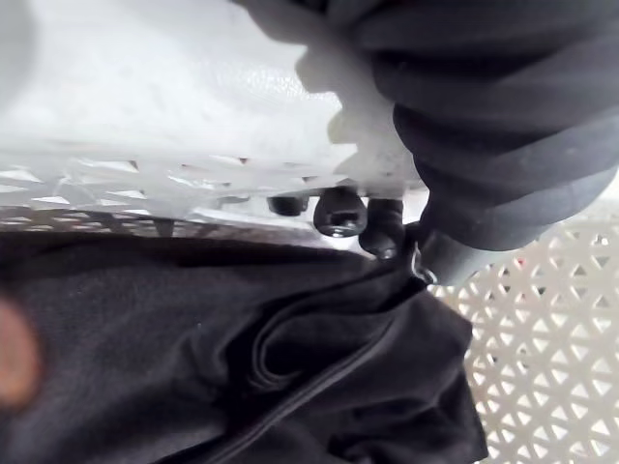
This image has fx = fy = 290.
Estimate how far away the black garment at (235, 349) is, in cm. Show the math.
True size ≈ 18.2 cm
Edges: (44, 349), (465, 349)
Apparent size = 465 - 44 = 421 px
Distance = focal length · true size / apparent size = 290 · 18.2 / 421 = 12.5 cm
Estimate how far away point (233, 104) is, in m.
0.073
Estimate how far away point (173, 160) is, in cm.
9.8
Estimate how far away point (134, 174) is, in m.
0.105
